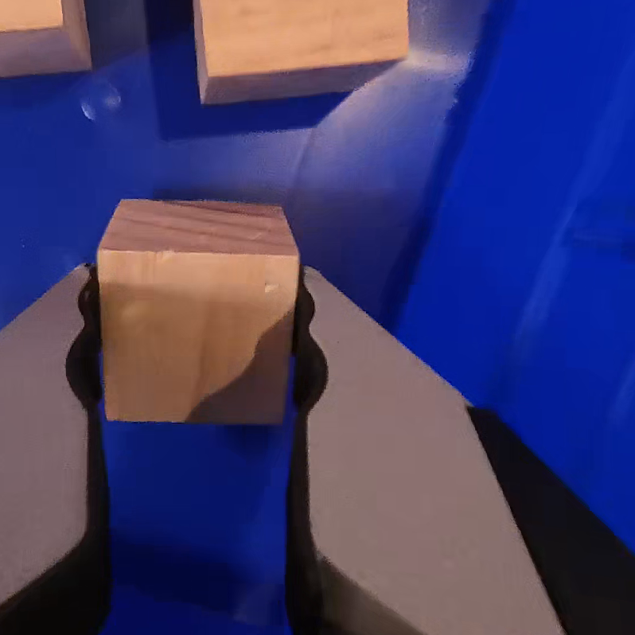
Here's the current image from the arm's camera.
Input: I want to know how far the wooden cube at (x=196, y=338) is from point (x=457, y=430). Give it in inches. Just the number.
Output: 2.1
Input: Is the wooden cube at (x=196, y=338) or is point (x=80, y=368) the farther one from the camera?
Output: wooden cube at (x=196, y=338)
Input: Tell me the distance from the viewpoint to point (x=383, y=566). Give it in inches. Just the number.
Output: 2.8
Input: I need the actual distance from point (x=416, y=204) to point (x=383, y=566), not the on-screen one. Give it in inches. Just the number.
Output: 4.7
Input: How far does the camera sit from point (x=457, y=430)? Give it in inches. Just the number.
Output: 3.7
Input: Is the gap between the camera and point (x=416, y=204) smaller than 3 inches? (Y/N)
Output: N
